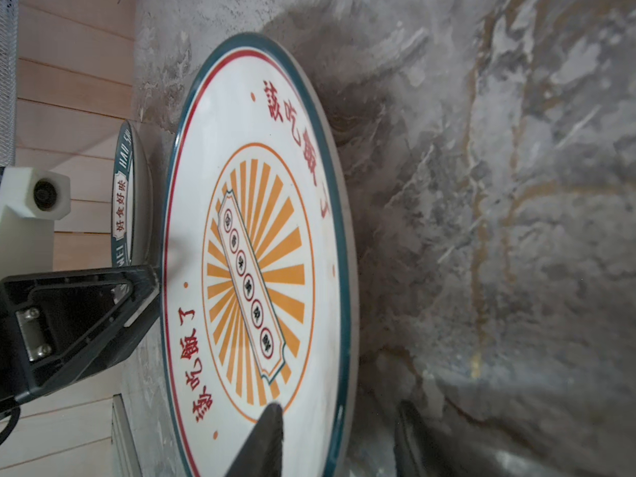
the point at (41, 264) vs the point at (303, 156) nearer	The point at (303, 156)
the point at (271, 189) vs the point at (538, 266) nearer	The point at (538, 266)
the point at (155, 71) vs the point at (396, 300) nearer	The point at (396, 300)
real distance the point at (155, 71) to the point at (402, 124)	38.3 centimeters
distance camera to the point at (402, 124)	9.8 centimeters
